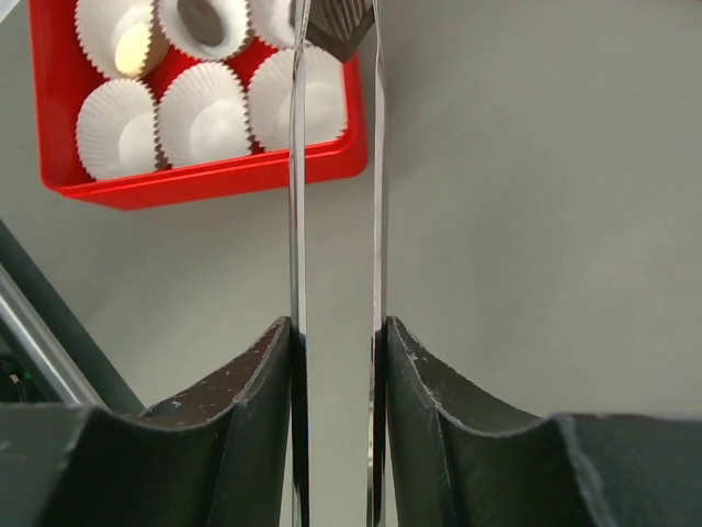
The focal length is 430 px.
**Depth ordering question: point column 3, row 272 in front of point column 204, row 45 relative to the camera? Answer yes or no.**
no

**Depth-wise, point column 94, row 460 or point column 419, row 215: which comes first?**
point column 94, row 460

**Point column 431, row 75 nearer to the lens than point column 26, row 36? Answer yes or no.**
yes

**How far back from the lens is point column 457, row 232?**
280 millimetres

